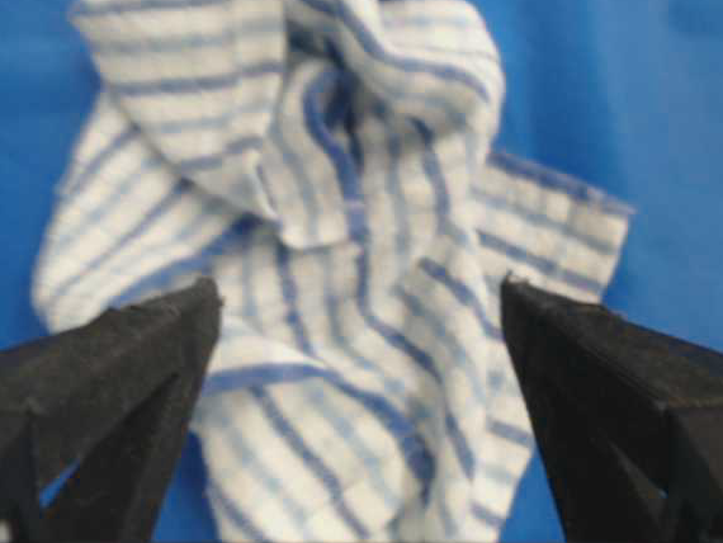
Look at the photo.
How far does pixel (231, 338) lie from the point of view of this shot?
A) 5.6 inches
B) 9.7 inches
B) 9.7 inches
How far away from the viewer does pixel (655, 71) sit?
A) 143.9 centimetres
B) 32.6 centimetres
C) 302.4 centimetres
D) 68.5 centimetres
B) 32.6 centimetres
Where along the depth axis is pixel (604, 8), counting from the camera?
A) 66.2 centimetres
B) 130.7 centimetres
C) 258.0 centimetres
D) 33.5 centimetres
D) 33.5 centimetres
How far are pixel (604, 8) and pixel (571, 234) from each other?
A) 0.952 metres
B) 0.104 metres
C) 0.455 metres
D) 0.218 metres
B) 0.104 metres
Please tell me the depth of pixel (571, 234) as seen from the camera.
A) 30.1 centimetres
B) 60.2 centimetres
A) 30.1 centimetres
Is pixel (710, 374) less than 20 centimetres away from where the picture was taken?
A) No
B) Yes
B) Yes
